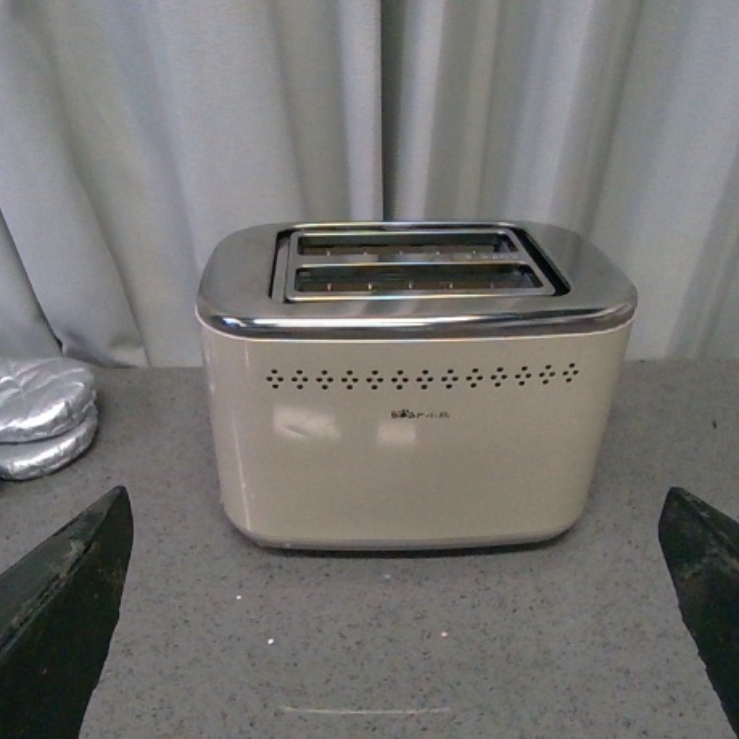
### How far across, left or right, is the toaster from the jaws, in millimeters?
Right: 36 millimeters.

